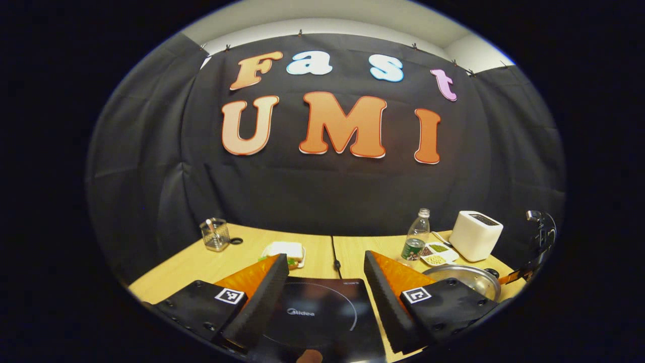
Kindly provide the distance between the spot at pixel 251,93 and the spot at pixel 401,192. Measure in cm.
Around 88.9 cm.
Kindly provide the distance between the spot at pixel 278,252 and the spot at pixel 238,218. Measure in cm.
Around 44.2 cm.
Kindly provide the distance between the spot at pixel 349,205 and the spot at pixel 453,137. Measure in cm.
Around 63.2 cm.
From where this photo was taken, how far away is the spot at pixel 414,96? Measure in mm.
That's 552 mm.
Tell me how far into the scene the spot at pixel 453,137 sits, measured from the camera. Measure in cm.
Close to 54.5 cm.
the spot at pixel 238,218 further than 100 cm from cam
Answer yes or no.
No.
